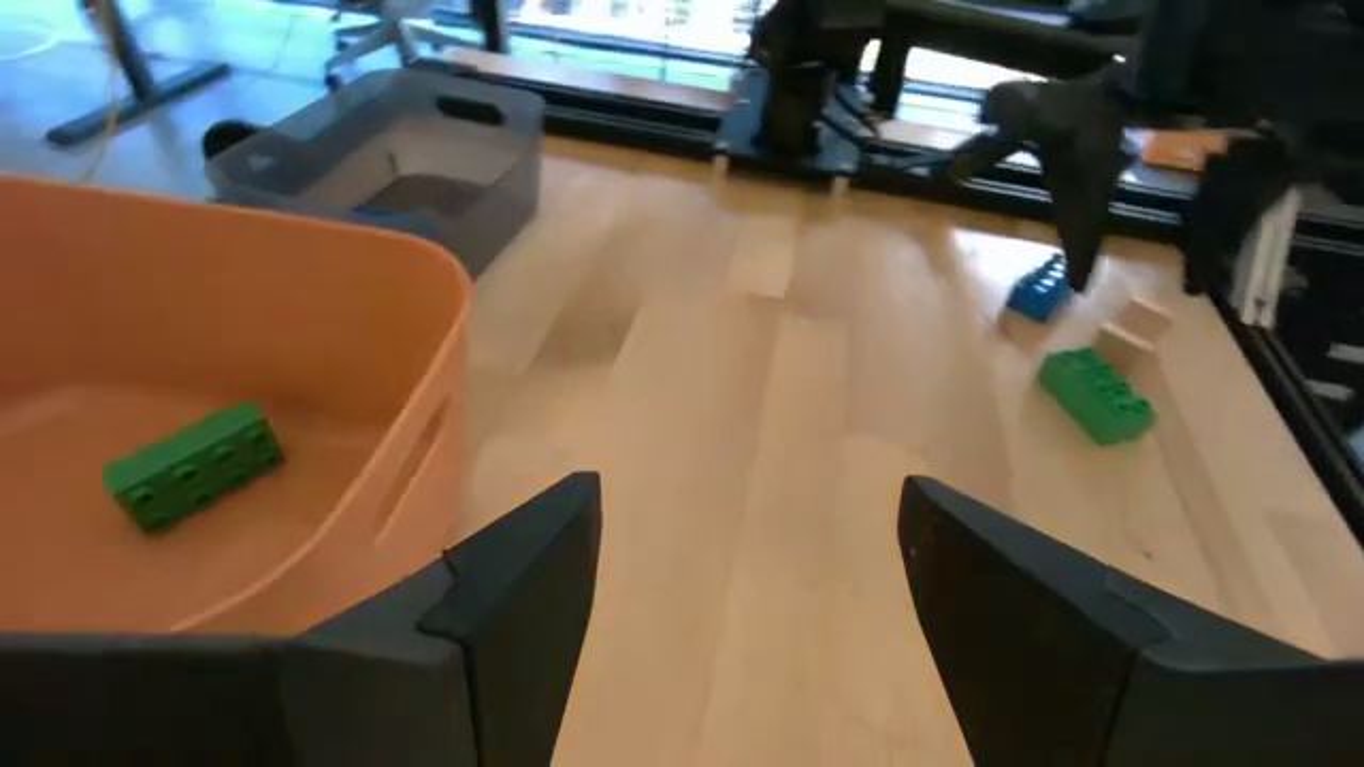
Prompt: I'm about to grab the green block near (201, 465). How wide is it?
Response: approx. 35 millimetres

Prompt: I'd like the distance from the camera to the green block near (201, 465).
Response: approx. 310 millimetres

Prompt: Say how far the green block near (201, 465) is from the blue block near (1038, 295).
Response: approx. 520 millimetres

